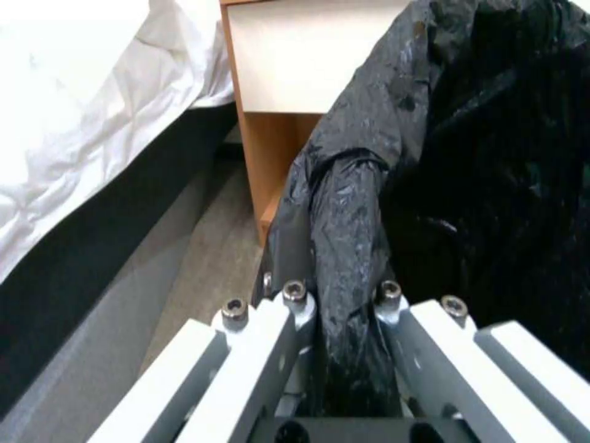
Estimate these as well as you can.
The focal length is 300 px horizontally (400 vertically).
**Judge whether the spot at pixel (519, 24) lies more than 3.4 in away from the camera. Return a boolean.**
True

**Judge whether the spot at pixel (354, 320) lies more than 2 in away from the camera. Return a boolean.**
True

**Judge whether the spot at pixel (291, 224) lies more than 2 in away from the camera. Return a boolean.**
True

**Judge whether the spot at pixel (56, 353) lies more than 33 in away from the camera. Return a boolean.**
False

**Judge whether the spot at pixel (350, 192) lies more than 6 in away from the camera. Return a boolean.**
False

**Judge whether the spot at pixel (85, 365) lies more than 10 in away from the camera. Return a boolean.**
True

